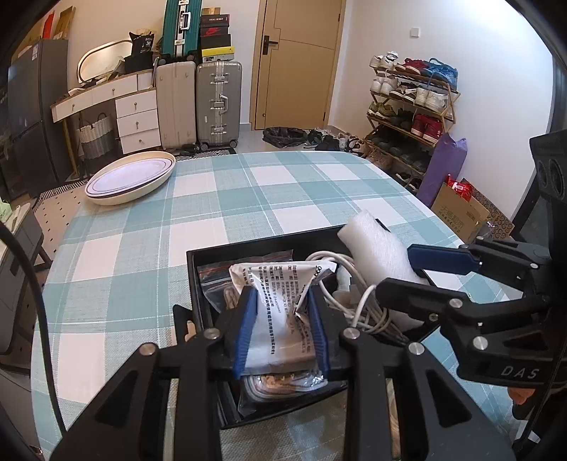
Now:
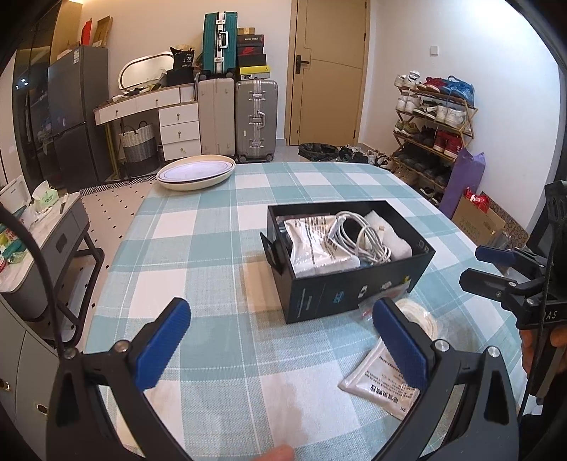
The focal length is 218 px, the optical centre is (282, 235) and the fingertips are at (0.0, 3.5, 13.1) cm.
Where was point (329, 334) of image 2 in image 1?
[302, 431]
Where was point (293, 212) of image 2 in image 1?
[232, 257]
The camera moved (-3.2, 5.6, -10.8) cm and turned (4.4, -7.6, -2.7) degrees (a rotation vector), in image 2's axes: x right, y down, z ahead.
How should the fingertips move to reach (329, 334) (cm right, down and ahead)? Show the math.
In image 1: (302, 431)
Lens distortion: too large to triangulate
Depth ≈ 20.8 cm
Right of the camera ≈ 5.0 cm
Down from the camera ≈ 10.3 cm
From the fingertips = (right, down, depth) − fingertips = (5.0, 10.3, 20.8) − (0.0, 3.5, 13.1) = (5.0, 6.8, 7.7) cm
If I closed now, would that point be between the fingertips? no
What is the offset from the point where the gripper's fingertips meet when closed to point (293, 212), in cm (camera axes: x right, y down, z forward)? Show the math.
In image 1: (232, 257)
Lens distortion: small
With the camera's turn undone = (232, 257) rotated by (-4.4, 7.6, 2.7) degrees = (260, 272)
Parallax in y = 272 − 212 = 60 px
Pixels from centre = 272 − 235 = 37 px
Depth = (focal length × move down − pixels from centre × move ahead) ÷ parallax = (218 × 5.6 − 37 × (-10.8)) ÷ 60 = (1220.8 − (-399.6)) ÷ 60 = 1620.4 ÷ 60 = 27.0 cm
Right of the camera = (x − centre x) × depth ÷ focal length = (293 − 282) × 27.0 ÷ 218 = 1.4 cm
Down from the camera = (y − centre y) × depth ÷ focal length = (212 − 235) × 27.0 ÷ 218 = -2.8 cm
From the fingertips = (right, down, depth) − fingertips = (1.4, -2.8, 27.0) − (0.0, 3.5, 13.1) = (1.4, -6.3, 13.9) cm
If I closed now, would that point be between the fingertips? no
